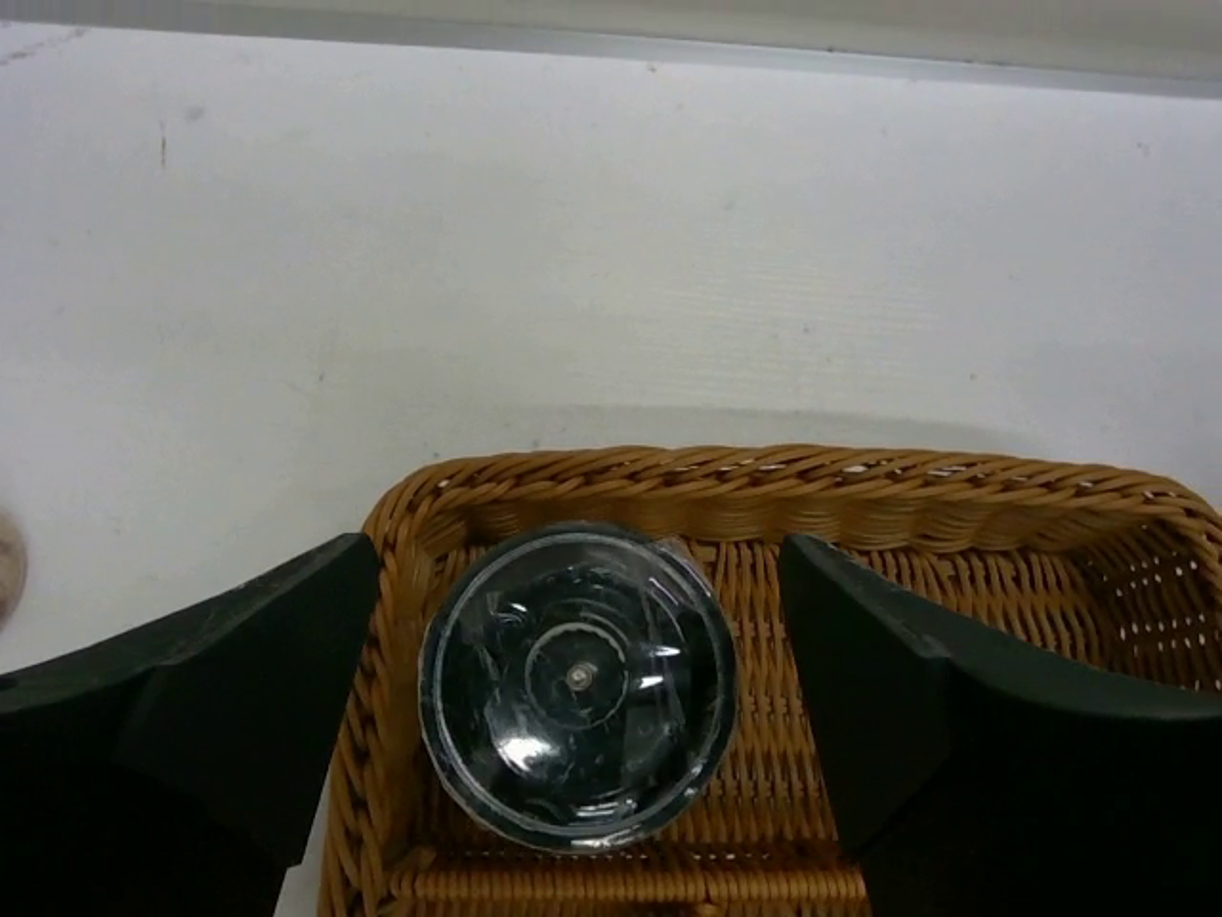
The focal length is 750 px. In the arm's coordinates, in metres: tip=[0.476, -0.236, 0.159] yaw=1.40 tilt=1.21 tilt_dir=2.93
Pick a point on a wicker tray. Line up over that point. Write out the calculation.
Wicker tray: pixel (1089, 562)
Spot straight below the gripper: (572, 553)
Error right in the picture ≈ 0.209 m
Error up in the picture ≈ 0.025 m
Picture right, in the arm's axes = (cos(yaw), sin(yaw)) = (cos(1.40), sin(1.40)) = (0.170, 0.985)
Picture up, in the arm's axes = (-sin(yaw), cos(yaw)) = (-0.985, 0.170)
Move = error right × picture right + error up × picture up = 0.209 × (0.170, 0.985) + 0.025 × (-0.985, 0.170) = (0.011, 0.210) m
New position = tip + move = (0.476, -0.236) + (0.011, 0.210) = (0.487, -0.026) m
Distance to move = √(0.011² + 0.210²) = 0.210 m
Lined up already (within 0.02 m)? 0.210 ≥ 0.02, so no
